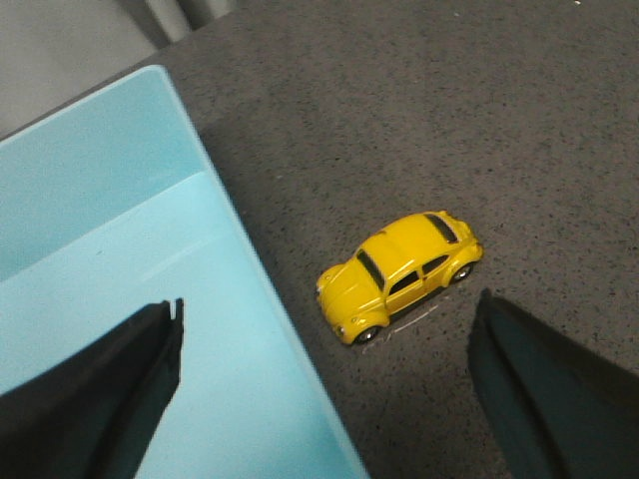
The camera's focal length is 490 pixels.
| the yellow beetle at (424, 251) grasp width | 47 mm |
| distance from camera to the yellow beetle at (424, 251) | 285 mm |
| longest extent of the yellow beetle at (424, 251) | 104 mm |
